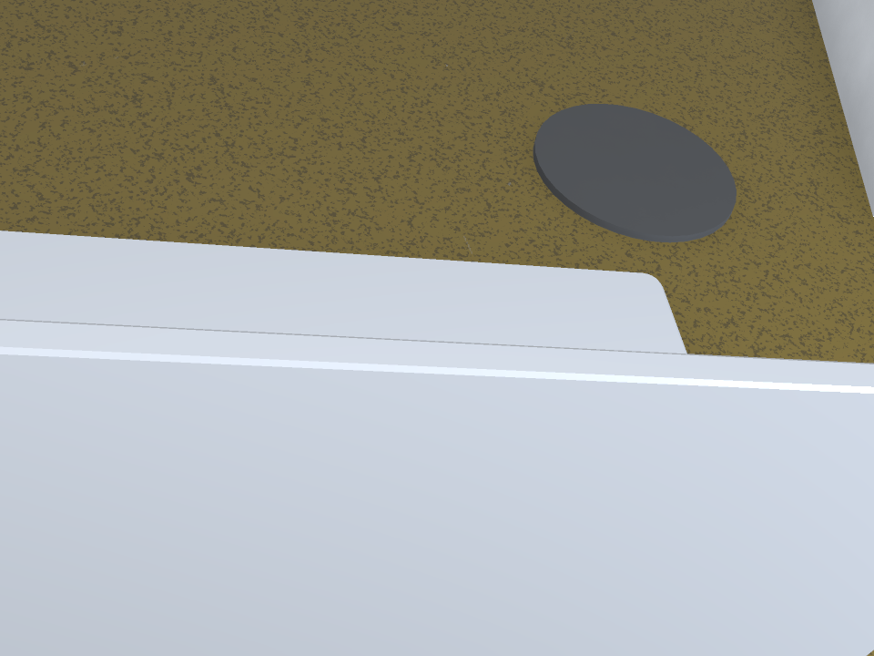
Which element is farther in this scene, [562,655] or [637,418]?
[562,655]

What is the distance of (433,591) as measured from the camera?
36.1 centimetres

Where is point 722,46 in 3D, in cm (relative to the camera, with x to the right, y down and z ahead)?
(16.4, -16.2, 78.9)

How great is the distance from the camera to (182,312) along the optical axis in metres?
0.53

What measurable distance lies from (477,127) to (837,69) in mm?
240

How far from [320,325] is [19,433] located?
0.874 ft

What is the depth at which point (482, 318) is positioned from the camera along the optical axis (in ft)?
1.85

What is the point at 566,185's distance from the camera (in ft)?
2.15

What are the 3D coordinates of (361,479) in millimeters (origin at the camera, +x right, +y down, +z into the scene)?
(-17, 34, 307)

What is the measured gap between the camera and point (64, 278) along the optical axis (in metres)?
0.53

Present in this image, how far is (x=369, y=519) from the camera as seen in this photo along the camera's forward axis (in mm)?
324

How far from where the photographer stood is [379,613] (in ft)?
1.21

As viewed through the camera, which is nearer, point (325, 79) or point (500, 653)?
point (500, 653)

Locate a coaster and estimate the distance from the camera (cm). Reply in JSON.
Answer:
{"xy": [635, 172], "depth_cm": 67.4}

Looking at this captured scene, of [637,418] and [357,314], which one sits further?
[357,314]

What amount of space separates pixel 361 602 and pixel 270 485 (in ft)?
0.23

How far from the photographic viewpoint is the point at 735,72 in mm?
771

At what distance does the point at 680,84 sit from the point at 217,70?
0.25 metres
